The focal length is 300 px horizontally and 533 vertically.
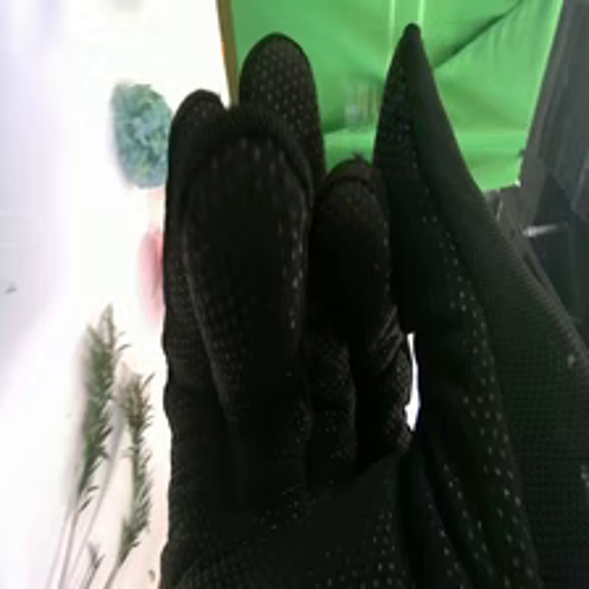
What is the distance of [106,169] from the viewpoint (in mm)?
204

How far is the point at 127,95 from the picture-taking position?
0.21 metres

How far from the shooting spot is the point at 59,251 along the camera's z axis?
0.559 feet

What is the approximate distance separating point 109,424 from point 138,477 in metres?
0.04

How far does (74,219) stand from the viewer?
0.593ft

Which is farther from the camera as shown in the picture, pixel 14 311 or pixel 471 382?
pixel 14 311

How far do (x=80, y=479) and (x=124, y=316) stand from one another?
0.07 meters

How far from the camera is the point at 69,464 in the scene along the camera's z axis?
175 mm

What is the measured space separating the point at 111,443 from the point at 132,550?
5.4 centimetres

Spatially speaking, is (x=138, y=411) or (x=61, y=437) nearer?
(x=61, y=437)

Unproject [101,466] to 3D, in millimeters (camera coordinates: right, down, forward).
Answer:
(-132, 66, 198)

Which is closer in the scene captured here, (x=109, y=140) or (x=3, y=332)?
(x=3, y=332)

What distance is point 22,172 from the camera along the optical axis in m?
0.15

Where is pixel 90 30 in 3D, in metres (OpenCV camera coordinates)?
(-0.135, -0.096, 0.192)

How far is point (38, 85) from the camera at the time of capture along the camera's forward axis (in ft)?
0.52

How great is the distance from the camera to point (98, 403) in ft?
0.65

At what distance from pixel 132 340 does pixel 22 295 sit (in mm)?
83

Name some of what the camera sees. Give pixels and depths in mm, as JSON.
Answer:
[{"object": "teal flower", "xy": [140, 132], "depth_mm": 211}]
